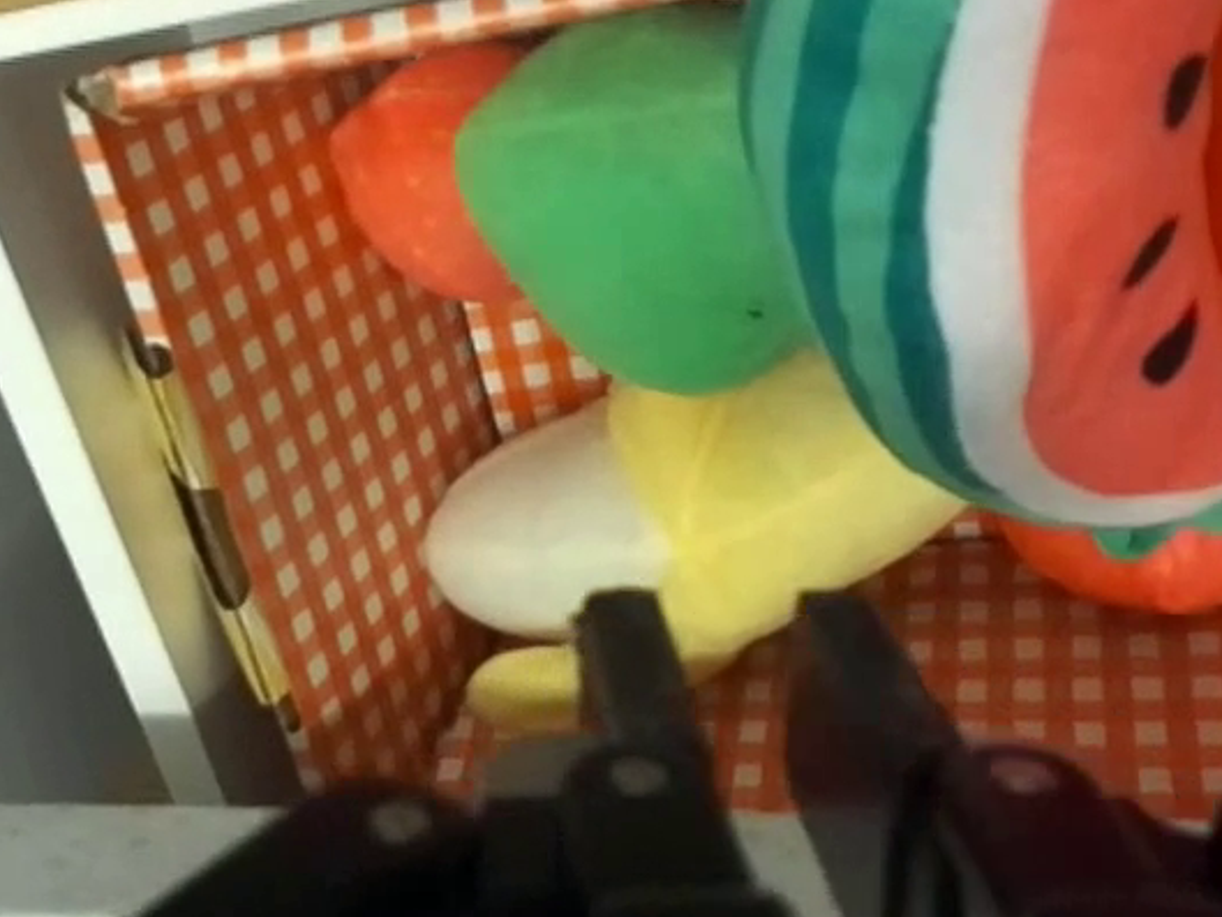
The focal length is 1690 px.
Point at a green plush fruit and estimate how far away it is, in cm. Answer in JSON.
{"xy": [631, 197], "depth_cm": 26.1}
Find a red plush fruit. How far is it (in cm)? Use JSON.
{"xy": [435, 174], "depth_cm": 30.4}
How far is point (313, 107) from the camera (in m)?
0.328
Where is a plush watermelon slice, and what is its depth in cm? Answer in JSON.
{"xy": [1036, 118], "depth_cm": 16.8}
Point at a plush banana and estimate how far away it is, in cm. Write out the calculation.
Pixel: (770, 495)
Endpoints: (599, 397), (740, 649)
Size in pixels = √((740 − 599)² + (649 − 397)²) = 289 px
Real size ≈ 5.7 cm
Depth = focal length × real size / size in pixels = 1690 × 5.7 / 289 = 33.3 cm
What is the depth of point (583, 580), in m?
0.333
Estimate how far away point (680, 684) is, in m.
0.147
